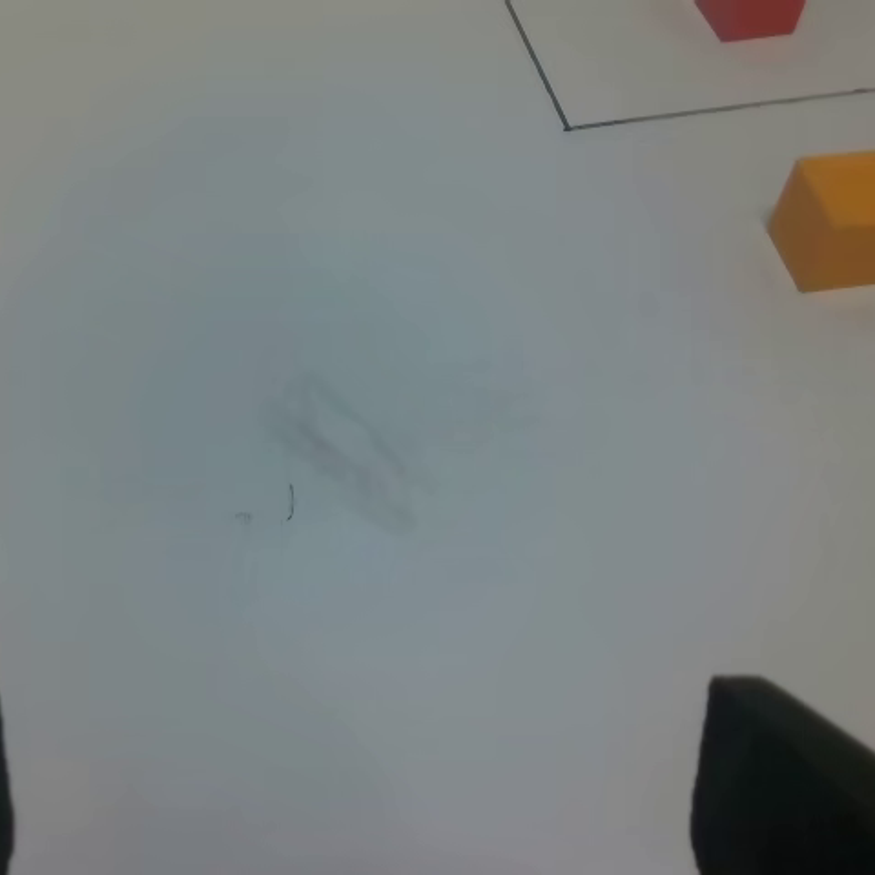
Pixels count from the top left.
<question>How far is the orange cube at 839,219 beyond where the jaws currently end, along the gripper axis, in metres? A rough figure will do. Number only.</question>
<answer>0.34</answer>
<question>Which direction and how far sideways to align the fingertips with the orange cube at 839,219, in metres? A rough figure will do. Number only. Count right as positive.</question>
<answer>+0.20</answer>
